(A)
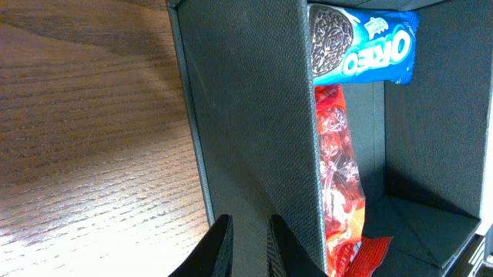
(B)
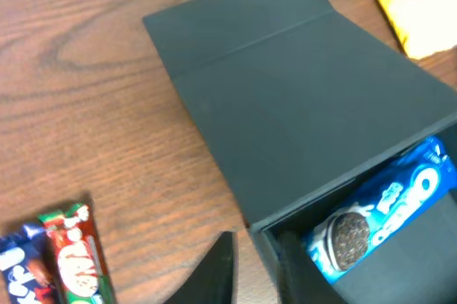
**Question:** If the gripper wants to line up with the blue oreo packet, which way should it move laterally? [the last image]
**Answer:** Right.

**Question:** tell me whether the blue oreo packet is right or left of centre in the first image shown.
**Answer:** Right.

